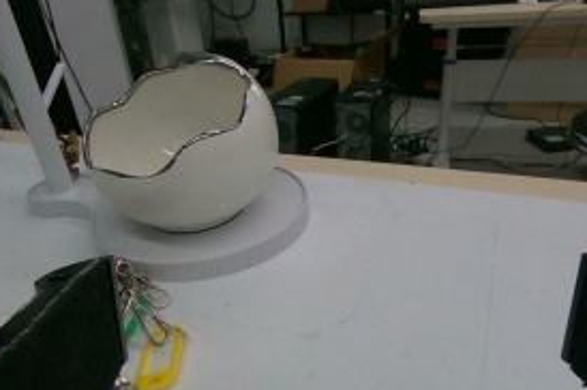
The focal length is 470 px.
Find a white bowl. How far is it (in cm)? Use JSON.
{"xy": [191, 178], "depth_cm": 28.1}
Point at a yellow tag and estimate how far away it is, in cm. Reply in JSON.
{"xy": [153, 380], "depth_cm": 23.5}
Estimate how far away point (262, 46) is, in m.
2.95
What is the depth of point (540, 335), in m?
0.24
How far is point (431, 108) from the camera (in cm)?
255.2
